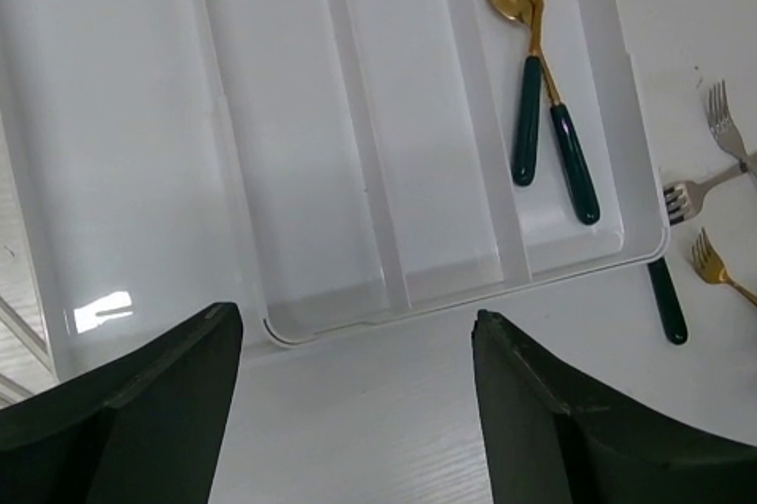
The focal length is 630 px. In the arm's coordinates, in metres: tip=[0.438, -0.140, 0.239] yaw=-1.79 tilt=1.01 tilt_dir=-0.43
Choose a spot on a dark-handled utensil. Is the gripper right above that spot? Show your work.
Dark-handled utensil: pixel (667, 301)
Spot straight below the gripper: (253, 313)
Gap right in the picture ≈ 0.296 m
Gap up in the picture ≈ 0.009 m
Picture right, in the arm's axes = (cos(yaw), sin(yaw)) = (cos(-1.79), sin(-1.79)) = (-0.217, -0.976)
Picture up, in the arm's axes = (-sin(yaw), cos(yaw)) = (0.976, -0.217)
Move = gap right × picture right + gap up × picture up = 0.296 × (-0.217, -0.976) + 0.009 × (0.976, -0.217) = (-0.055, -0.291) m
Target = tip + move = (0.438, -0.140) + (-0.055, -0.291) = (0.383, -0.431) m
Distance to move = √((-0.055)² + (-0.291)²) = 0.296 m
Lined up (within 0.02 m)? 0.296 ≥ 0.02, so no
